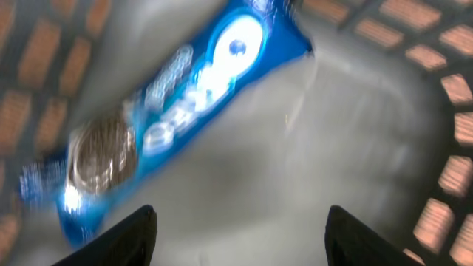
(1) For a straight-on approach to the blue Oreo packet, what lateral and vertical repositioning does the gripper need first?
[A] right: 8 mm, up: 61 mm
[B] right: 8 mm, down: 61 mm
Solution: A
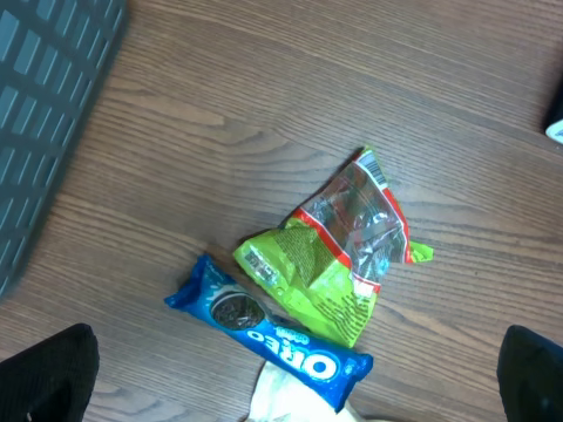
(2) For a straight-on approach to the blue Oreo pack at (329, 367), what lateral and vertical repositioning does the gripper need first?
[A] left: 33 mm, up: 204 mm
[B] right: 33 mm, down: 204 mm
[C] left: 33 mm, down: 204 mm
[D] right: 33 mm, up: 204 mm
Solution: B
